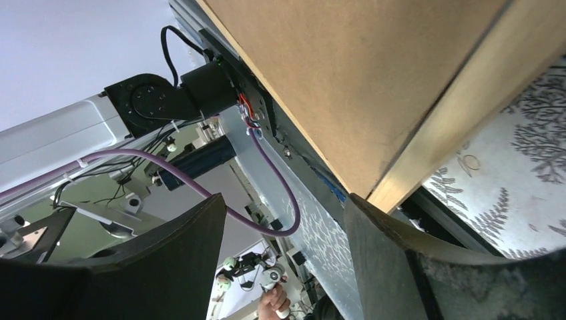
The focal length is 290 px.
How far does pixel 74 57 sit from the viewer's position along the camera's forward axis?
53.6 cm

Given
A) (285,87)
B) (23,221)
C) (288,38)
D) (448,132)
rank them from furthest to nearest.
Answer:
(23,221)
(285,87)
(288,38)
(448,132)

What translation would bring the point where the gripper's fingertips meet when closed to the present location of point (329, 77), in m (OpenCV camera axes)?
(0.026, -0.068, 0.018)

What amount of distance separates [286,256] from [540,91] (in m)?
0.781

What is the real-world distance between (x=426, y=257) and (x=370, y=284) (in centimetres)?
4.3

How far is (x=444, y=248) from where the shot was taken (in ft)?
0.248

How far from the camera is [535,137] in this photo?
9.6 centimetres

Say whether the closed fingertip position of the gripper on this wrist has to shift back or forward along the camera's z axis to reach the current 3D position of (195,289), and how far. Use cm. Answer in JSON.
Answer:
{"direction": "back", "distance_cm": 5.0}

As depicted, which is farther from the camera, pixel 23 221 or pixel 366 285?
pixel 23 221

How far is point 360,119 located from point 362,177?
0.162ft

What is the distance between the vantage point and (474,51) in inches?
3.58

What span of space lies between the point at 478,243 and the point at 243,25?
0.223m

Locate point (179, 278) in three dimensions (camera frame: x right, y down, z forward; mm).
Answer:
(-31, 34, 85)

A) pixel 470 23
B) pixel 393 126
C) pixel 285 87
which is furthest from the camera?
pixel 285 87

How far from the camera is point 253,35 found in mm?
228

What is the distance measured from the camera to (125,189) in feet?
2.666

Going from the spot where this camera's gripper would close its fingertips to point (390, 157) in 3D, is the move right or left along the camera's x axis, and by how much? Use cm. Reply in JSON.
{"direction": "right", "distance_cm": 5.8}

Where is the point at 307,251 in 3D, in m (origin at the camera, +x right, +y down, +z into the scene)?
(0.047, 0.190, 0.622)

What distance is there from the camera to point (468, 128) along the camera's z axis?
0.107 metres

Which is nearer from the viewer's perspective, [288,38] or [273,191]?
[288,38]

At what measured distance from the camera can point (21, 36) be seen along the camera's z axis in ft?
1.571

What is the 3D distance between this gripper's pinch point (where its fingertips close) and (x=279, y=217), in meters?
0.590

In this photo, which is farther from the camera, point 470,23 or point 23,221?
point 23,221

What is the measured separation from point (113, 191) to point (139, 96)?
23.11 inches

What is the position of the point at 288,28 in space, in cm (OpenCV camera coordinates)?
(0.2, -8.4, 17.9)

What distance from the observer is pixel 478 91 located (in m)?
0.096

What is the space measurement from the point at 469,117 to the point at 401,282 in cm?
6.7
